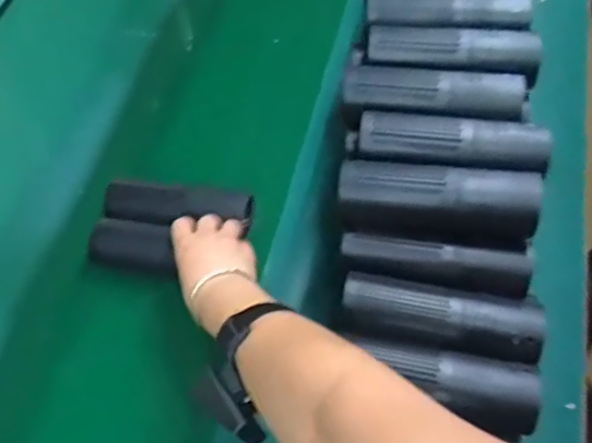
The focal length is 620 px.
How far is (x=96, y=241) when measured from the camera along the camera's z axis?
0.676 m

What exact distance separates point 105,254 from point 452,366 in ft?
1.283

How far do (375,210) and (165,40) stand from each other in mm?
472

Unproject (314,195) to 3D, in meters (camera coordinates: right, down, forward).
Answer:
(0.021, -0.030, 0.723)

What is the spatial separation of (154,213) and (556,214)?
20.69 inches

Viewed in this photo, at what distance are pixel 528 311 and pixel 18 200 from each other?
2.510 feet

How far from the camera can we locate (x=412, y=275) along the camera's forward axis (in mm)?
546

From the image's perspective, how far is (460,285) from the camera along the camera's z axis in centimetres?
53.8

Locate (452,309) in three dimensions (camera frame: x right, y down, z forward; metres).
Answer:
(0.128, 0.072, 0.506)

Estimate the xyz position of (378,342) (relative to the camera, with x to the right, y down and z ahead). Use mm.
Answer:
(67, 98, 501)

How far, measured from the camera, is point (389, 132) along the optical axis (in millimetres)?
544

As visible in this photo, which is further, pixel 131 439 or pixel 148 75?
pixel 148 75

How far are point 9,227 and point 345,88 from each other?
595 millimetres

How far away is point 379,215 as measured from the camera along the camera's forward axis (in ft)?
1.749

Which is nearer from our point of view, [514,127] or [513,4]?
[514,127]

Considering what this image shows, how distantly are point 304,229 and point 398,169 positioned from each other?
0.665 ft

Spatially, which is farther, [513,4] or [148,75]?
[148,75]

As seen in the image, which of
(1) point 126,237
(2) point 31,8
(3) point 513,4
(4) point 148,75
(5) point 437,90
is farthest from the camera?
(2) point 31,8

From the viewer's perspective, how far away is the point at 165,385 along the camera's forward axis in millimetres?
622

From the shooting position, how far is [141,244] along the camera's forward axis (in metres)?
0.678

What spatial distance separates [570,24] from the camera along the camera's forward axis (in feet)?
3.163

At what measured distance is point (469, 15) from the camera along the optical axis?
61.2 centimetres

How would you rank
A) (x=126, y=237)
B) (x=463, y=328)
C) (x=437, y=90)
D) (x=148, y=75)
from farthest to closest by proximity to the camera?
(x=148, y=75) → (x=126, y=237) → (x=437, y=90) → (x=463, y=328)
